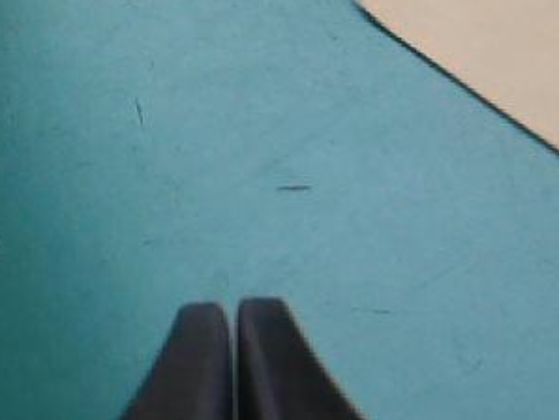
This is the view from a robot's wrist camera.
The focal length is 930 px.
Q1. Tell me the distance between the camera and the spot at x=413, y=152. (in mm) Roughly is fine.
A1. 276 mm

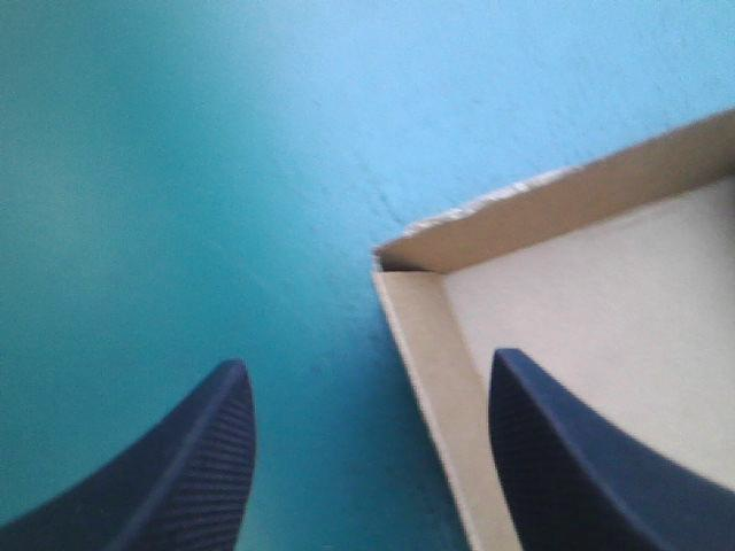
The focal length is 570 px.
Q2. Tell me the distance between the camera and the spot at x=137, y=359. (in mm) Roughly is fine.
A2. 344 mm

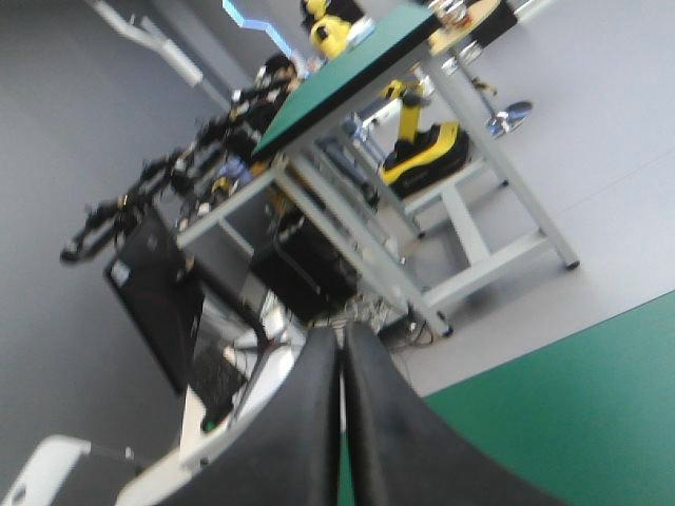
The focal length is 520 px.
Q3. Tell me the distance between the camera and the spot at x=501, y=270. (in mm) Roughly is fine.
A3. 1837 mm

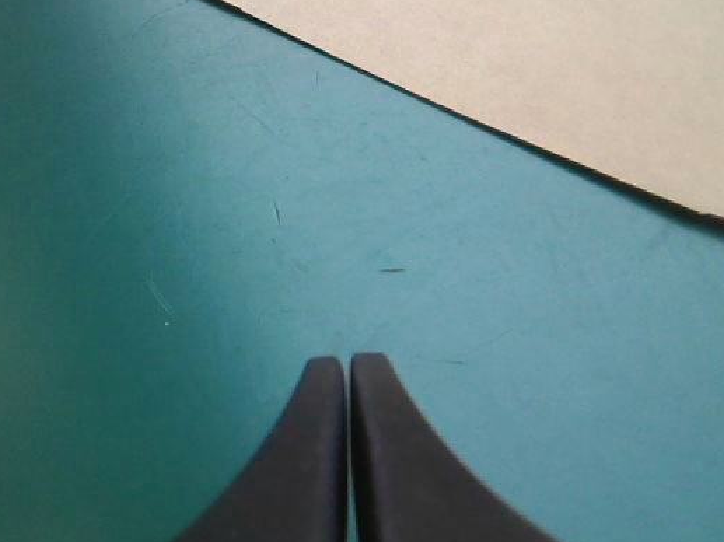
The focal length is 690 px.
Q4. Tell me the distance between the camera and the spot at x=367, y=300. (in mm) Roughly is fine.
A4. 265 mm

